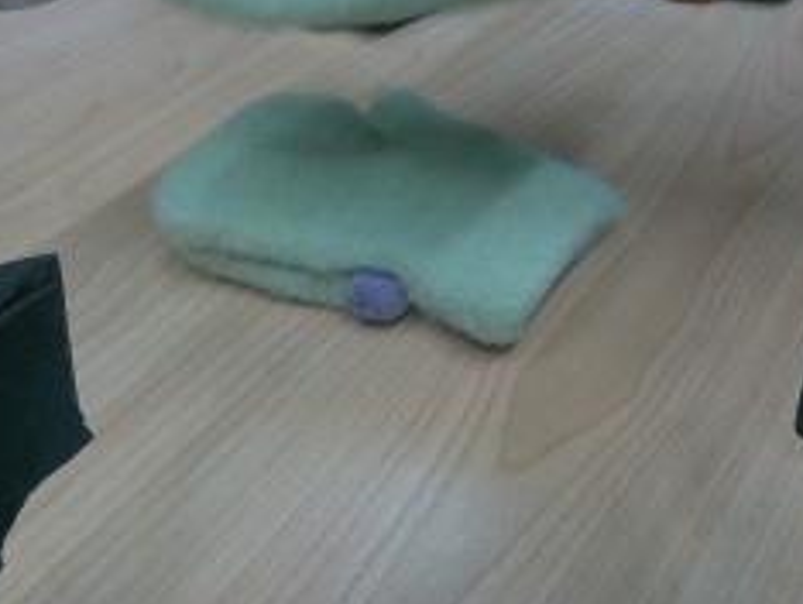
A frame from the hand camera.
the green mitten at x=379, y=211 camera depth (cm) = 19.0
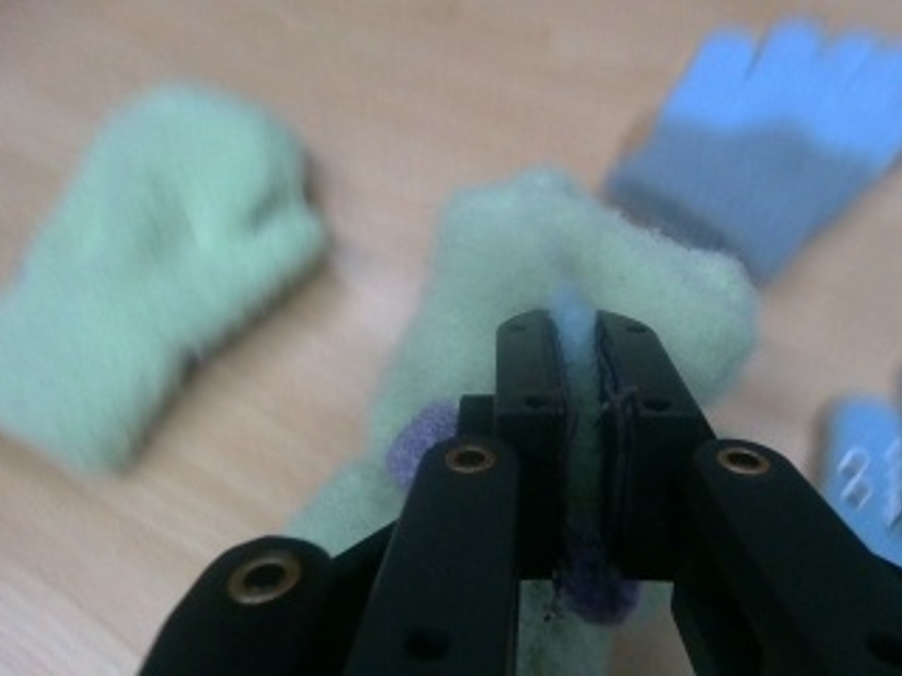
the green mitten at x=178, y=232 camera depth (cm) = 17.0
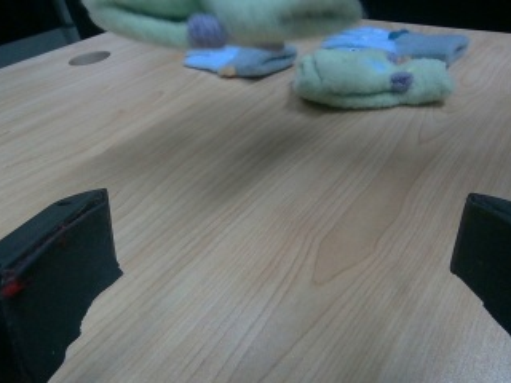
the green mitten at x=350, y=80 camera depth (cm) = 24.9
